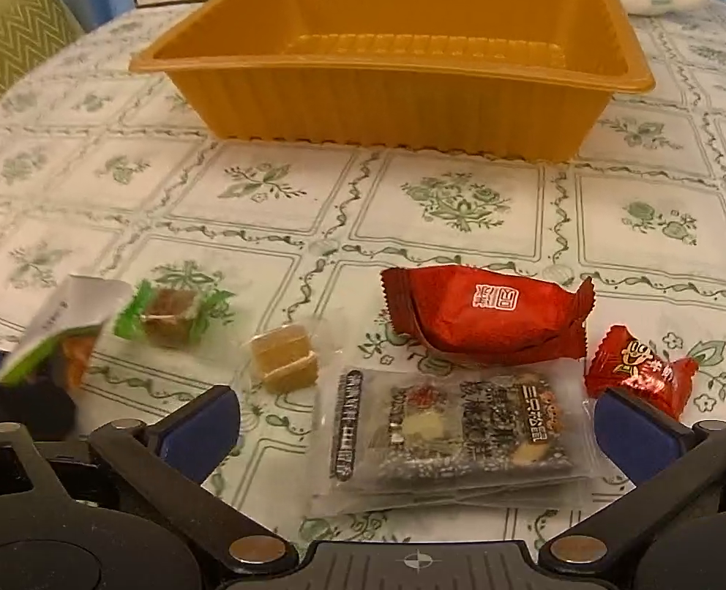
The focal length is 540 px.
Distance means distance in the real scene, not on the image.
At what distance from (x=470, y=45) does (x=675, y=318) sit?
0.277 meters

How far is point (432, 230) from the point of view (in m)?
0.241

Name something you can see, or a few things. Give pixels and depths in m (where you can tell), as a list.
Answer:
- small red candy (639, 369): 0.159 m
- clear nut-bar packet (456, 431)
- orange tray (396, 121): 0.272 m
- red wrapped snack (489, 313): 0.159 m
- tan cube sweet (282, 358): 0.185 m
- green-wrapped candy (173, 313): 0.200 m

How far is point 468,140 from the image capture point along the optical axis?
0.274 meters

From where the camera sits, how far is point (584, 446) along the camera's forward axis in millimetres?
145

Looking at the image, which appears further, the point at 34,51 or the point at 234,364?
the point at 34,51

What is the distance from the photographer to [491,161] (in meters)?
0.278

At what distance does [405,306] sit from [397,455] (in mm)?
46

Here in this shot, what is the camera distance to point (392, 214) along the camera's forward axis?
9.88 inches

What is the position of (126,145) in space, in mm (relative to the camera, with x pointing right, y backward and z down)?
(-158, -328, -95)

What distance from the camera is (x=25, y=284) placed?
241 millimetres

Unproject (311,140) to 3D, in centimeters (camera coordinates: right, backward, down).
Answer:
(-3.0, -30.4, -8.8)

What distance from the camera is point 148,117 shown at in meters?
0.353

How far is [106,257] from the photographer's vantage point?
0.250 metres

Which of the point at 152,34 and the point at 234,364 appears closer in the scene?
the point at 234,364

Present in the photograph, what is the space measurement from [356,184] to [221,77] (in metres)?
0.094

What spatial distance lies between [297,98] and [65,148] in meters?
0.191

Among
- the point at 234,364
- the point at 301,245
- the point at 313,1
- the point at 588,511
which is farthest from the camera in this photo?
the point at 313,1
